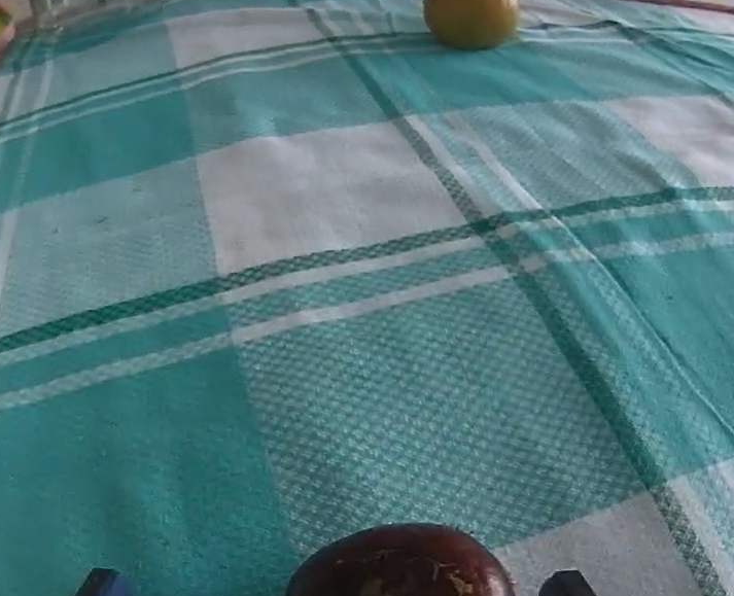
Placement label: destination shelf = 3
> What's the camera's distance to the checked tablecloth near <442, 306>?
The checked tablecloth near <442, 306> sits about 170 millimeters away.
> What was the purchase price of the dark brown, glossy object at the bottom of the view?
Cannot be determined from the photo
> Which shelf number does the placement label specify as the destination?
The placement label specifies shelf 3 as the destination.
> Can you tell how far the yellow-green orange near <472, 2> is from the camera?
The camera is 288 millimeters from the yellow-green orange near <472, 2>.
> Quick one: the spot at pixel <411, 125> or the spot at pixel <708, 281>, which is farther out from the camera?
That's the spot at pixel <411, 125>.
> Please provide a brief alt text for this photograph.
Round fruit and glossy brown object on checked cloth
> What distance is the spot at pixel <399, 126> from the camera at?
That's 244 millimeters.
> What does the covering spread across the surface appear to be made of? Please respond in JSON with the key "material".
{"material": "woven fabric"}
